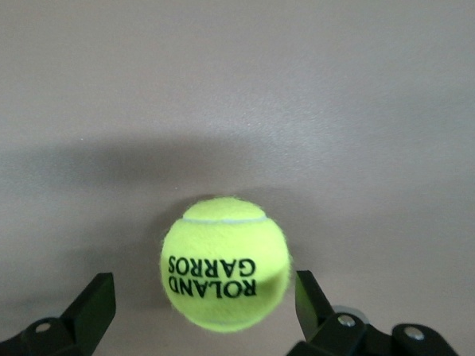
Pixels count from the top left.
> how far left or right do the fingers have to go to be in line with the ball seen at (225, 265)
0.4 inches to the right or so.
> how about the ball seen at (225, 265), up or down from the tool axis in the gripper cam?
In the picture, up.
